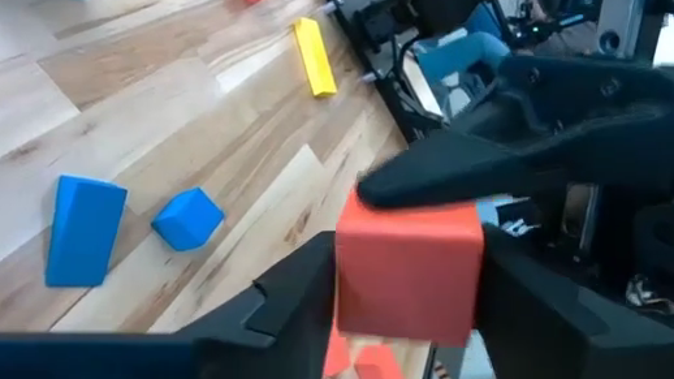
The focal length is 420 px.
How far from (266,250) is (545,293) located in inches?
12.79

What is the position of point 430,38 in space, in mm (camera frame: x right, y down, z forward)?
(127, -206, 560)

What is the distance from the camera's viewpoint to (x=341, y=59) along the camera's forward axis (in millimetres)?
555

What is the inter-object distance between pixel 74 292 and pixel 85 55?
0.518 feet

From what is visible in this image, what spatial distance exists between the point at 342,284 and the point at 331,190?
1.223 feet

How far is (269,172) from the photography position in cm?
40.5

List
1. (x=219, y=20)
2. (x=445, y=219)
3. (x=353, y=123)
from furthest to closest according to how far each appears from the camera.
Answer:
(x=353, y=123)
(x=219, y=20)
(x=445, y=219)

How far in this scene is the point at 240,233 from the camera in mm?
362

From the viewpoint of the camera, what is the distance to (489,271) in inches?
3.51

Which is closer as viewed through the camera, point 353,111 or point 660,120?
point 660,120

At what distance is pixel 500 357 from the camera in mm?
86

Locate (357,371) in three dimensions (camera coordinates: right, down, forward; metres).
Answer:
(0.021, 0.184, 0.429)

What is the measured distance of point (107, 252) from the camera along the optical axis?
0.882 feet

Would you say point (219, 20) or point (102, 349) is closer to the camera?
point (102, 349)

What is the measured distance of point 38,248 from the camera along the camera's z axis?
0.827ft

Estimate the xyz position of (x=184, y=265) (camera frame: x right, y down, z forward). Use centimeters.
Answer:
(-11.0, 5.5, 31.6)

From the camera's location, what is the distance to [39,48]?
27.7cm

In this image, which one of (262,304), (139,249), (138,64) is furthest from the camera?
(138,64)

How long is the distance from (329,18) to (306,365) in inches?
21.52

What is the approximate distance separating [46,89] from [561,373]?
12.39 inches

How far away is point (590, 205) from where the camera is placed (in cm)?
13.4

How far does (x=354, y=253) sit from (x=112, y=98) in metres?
0.276
